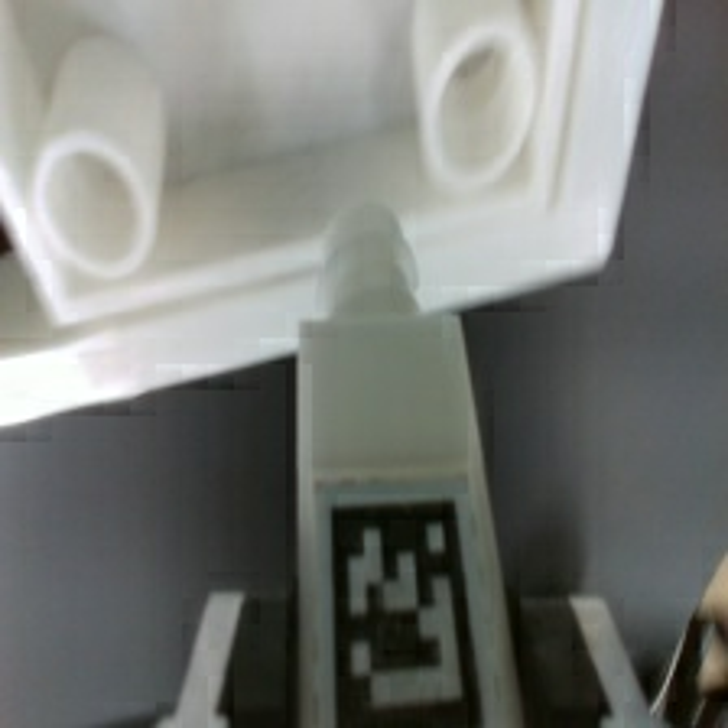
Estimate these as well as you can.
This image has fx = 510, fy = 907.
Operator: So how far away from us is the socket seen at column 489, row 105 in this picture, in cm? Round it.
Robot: 17 centimetres
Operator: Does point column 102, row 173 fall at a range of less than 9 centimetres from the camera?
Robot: no
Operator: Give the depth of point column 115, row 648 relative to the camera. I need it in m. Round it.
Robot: 0.36 metres
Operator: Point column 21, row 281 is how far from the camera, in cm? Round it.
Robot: 19 centimetres
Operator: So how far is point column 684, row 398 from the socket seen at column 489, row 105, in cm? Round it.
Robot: 19 centimetres
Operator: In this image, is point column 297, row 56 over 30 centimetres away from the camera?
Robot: no
